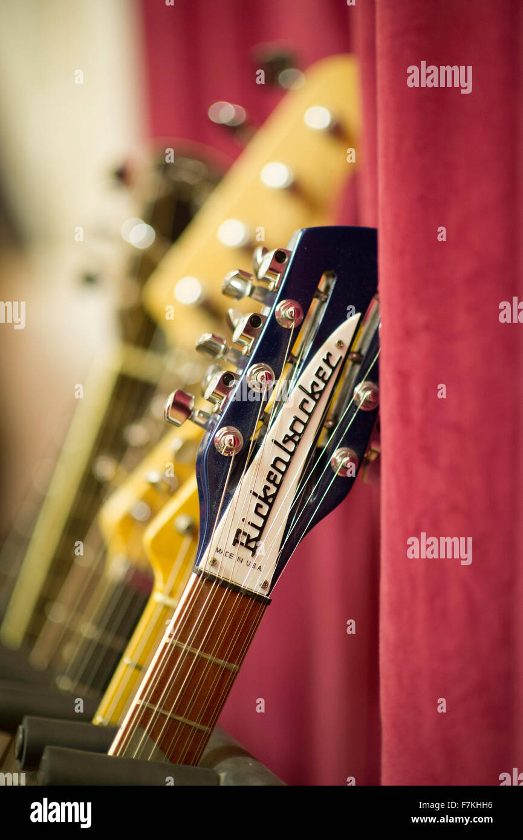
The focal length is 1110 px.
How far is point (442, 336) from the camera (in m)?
0.537
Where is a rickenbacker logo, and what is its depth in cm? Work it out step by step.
Location: (286, 456)
Endpoints: (242, 547), (331, 353)
Apparent span = √((331 - 242)² + (547 - 353)²) = 213 px
True span ≈ 10.7 cm
Depth = focal length · true span / apparent span = 1110 · 10.7 / 213 = 55.8 cm
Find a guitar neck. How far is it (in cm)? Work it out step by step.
Location: (190, 673)
Endpoints: (148, 758), (236, 587)
Apparent span = √((236 - 148)² + (758 - 587)²) = 192 px
True span ≈ 9.8 cm
Depth = focal length · true span / apparent span = 1110 · 9.8 / 192 = 56.7 cm
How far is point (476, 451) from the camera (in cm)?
53.4
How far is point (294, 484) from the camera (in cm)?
56.3
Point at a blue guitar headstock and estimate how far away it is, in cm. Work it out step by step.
Location: (286, 403)
Endpoints: (236, 585), (335, 226)
Apparent span = √((335 - 236)² + (585 - 226)²) = 372 px
True span ≈ 18.7 cm
Depth = focal length · true span / apparent span = 1110 · 18.7 / 372 = 55.8 cm
